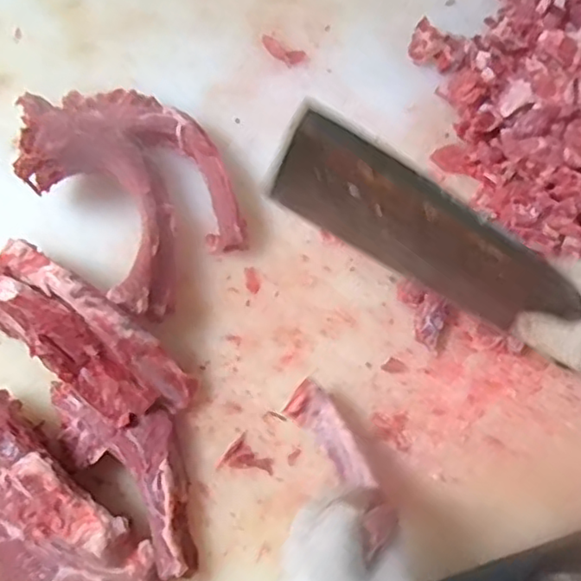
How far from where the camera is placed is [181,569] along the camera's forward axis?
1.669 ft

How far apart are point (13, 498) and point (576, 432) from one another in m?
0.487

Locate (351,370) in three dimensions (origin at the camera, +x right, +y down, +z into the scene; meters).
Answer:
(0.056, 0.074, 0.594)

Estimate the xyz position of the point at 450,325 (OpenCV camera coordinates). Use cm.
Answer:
(15.2, 3.3, 60.6)

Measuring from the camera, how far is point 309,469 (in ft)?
1.869

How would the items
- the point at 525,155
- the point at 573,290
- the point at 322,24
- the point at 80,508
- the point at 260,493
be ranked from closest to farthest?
the point at 573,290
the point at 80,508
the point at 260,493
the point at 525,155
the point at 322,24

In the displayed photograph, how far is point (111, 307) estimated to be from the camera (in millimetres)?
531

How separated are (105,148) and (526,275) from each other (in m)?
0.382

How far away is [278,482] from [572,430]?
0.268 metres

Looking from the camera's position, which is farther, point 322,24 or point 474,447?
point 322,24

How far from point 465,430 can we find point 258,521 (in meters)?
0.201

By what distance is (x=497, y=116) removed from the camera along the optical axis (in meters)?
0.633

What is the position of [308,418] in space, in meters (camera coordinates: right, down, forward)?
(0.015, 0.111, 0.556)

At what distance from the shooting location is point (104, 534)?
1.613 ft

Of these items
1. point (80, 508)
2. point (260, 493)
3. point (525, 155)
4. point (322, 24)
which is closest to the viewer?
point (80, 508)

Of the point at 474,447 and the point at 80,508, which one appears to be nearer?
the point at 80,508

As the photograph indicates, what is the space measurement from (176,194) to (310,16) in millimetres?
259

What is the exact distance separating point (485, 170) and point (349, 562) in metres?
0.410

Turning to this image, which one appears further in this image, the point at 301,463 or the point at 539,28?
the point at 539,28

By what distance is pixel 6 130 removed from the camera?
68.4 centimetres

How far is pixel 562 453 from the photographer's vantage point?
0.566 meters

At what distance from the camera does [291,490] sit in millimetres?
567

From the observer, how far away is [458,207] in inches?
15.98
